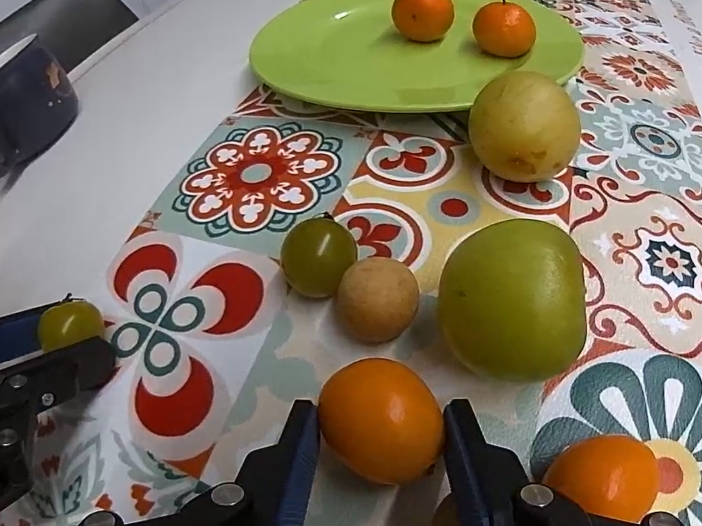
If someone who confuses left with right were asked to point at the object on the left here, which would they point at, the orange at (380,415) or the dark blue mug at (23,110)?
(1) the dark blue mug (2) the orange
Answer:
2
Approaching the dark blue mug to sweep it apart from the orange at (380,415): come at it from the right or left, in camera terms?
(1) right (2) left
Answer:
1
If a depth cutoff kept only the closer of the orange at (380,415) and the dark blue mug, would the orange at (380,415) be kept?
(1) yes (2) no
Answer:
1
